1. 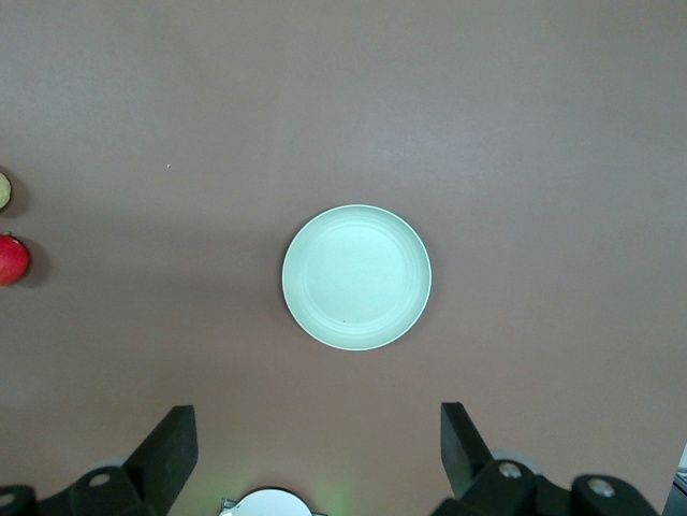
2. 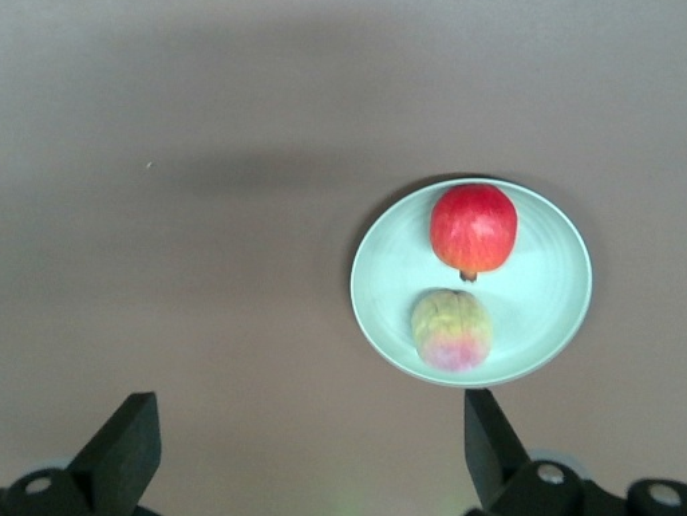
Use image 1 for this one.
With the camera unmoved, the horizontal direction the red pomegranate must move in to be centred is right.
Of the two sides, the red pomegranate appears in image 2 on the right.
